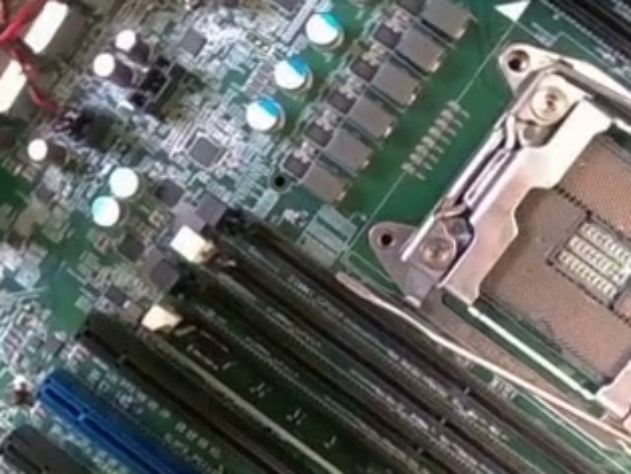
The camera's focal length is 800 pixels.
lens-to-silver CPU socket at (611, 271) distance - 20.3 cm.
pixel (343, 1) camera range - 21.2 cm.
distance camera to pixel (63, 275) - 22.3 cm.
